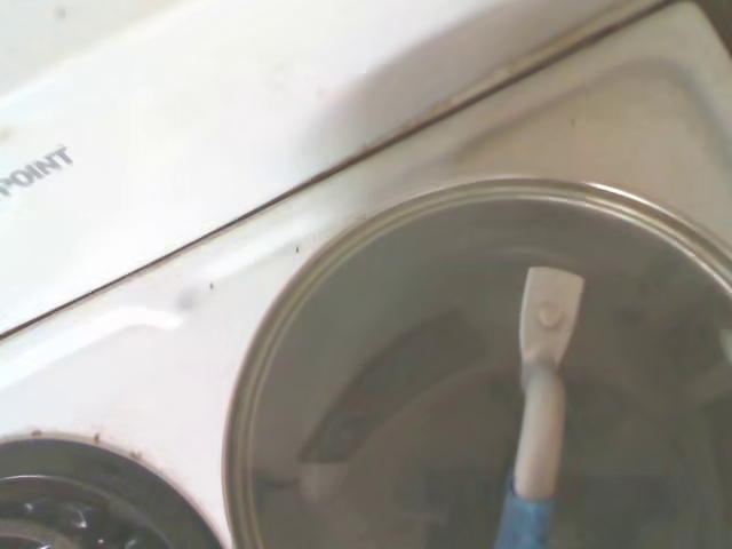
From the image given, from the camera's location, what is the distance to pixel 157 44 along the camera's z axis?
0.19m

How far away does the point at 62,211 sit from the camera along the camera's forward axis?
9.45 inches

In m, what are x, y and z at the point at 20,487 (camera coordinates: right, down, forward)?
(-0.154, 0.091, 0.300)

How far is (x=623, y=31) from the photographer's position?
27.8cm

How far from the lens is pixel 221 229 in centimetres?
29.0

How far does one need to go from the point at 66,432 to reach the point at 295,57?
0.636ft

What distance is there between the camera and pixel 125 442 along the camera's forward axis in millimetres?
298

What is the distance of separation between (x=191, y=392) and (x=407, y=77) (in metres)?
0.16

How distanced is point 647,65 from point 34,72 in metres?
0.23

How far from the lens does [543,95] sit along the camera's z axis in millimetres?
282

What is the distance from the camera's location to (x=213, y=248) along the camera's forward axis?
0.964ft

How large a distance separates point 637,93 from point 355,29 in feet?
0.43

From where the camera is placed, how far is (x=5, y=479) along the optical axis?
0.30 meters

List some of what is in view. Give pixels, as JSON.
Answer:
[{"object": "lid", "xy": [411, 376]}]

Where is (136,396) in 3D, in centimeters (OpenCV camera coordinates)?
(-10.4, 5.1, 29.9)
